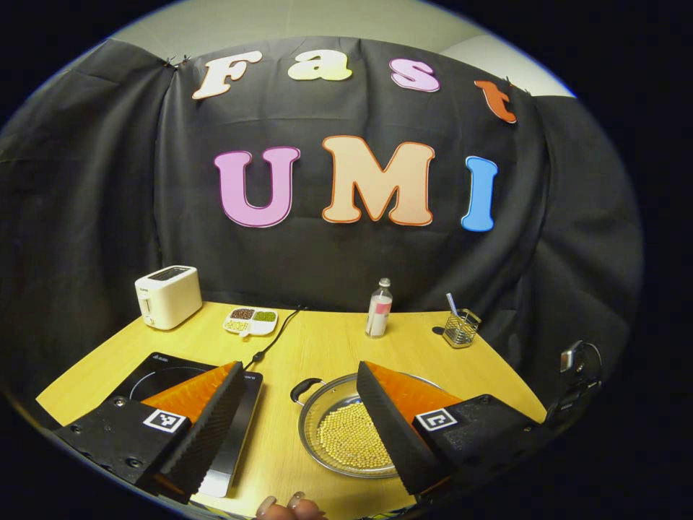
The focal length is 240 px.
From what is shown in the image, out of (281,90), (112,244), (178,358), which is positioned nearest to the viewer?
(178,358)

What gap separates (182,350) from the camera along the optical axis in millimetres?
427

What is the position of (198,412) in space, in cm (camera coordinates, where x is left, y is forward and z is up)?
(6.2, 6.6, -8.0)

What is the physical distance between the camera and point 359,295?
0.77 metres

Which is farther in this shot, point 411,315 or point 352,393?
point 411,315

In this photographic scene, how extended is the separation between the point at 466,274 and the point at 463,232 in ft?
0.58

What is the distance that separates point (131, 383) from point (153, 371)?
2.37 inches

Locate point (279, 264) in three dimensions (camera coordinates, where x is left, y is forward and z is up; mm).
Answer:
(220, 739, -17)

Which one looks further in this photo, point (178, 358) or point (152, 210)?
point (152, 210)

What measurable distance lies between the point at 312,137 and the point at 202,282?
2.301ft

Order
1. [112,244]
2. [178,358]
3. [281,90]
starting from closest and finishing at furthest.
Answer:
[178,358] < [112,244] < [281,90]

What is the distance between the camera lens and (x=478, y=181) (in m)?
0.65

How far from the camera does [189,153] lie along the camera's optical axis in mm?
599

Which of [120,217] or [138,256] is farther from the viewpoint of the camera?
[138,256]

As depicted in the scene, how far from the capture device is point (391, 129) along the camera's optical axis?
0.60 metres

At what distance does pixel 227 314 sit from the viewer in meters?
0.65

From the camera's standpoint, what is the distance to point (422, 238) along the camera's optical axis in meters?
0.71

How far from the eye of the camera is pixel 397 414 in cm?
8.3

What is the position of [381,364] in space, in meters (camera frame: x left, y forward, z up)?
(-0.094, 0.499, -0.280)

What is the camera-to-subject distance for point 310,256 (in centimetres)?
73.0

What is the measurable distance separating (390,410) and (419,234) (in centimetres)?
67.2

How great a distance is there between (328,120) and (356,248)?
467 millimetres

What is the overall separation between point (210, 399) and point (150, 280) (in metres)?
0.62
